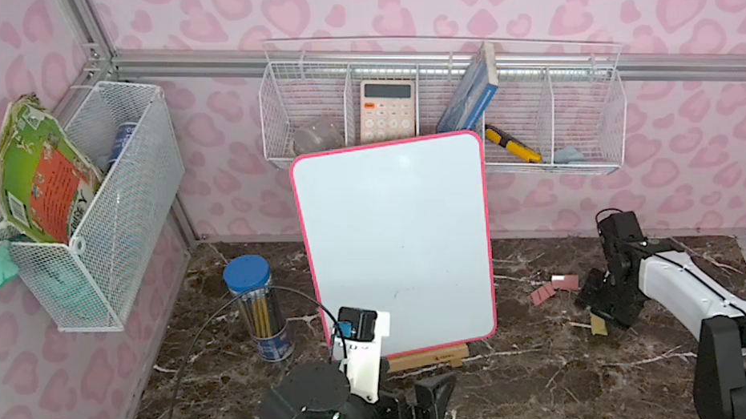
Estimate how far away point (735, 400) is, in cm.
63.1
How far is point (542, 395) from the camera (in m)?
0.998
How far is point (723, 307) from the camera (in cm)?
67.2
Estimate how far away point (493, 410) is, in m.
0.983
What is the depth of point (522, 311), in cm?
111.9
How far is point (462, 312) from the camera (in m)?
0.995
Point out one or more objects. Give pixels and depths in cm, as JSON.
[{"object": "blue lid pencil tube", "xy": [249, 277], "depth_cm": 90.7}]
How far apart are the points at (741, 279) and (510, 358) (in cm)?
49.3
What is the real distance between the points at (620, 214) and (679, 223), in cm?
40.7
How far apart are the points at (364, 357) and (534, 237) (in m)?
0.702
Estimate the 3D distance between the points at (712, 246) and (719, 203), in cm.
9.0
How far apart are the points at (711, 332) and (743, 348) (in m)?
0.076
